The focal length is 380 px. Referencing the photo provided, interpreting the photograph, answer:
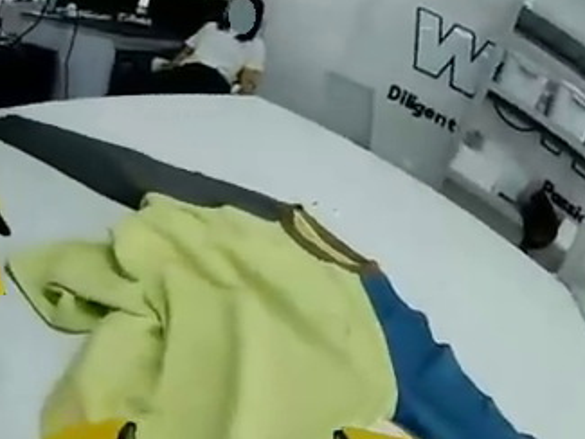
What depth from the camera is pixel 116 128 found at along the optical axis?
0.55 m

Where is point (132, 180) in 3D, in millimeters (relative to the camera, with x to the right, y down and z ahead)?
(-179, -47, 403)

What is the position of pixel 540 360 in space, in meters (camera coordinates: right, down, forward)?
(0.396, 0.199, 0.468)

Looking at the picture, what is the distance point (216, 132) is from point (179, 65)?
1.60 metres

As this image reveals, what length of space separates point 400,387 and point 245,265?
18.0 cm

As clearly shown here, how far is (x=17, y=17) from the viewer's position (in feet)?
6.83

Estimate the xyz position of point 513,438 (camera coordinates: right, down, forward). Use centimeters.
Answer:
(24.2, 21.2, 29.7)

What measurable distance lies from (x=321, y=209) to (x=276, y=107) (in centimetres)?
68.8

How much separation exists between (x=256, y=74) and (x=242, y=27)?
0.32 m

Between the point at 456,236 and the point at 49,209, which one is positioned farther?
the point at 456,236

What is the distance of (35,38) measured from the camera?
6.452 ft

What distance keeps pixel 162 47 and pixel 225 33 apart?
1.297ft

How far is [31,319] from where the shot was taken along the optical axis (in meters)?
0.21

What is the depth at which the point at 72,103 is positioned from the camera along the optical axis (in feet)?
1.94

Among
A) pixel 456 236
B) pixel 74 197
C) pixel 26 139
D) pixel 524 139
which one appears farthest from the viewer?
pixel 524 139

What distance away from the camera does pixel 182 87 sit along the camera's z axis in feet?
6.45

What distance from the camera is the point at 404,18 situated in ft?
7.67

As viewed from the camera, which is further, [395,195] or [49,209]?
[395,195]

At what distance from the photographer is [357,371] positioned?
293 mm

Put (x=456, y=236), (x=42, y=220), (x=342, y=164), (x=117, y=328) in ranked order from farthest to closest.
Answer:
(x=342, y=164) > (x=456, y=236) > (x=42, y=220) > (x=117, y=328)

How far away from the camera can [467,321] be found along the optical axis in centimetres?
46.3

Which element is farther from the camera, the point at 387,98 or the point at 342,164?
the point at 387,98

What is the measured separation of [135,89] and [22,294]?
2148 mm
